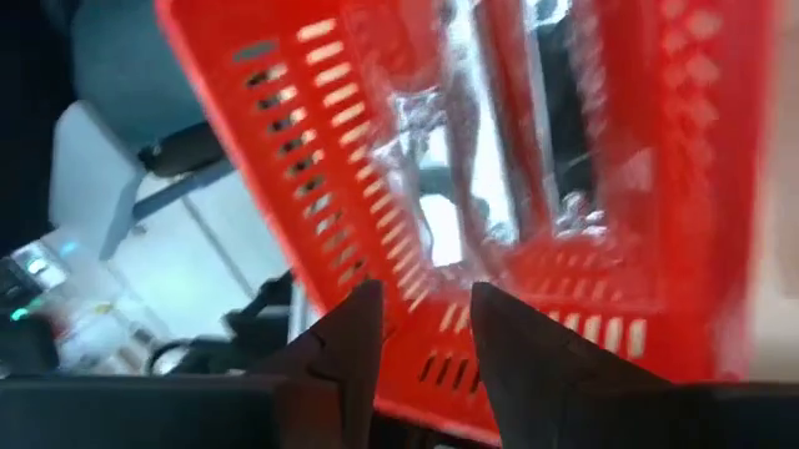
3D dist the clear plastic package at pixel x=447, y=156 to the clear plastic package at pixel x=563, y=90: 4 cm
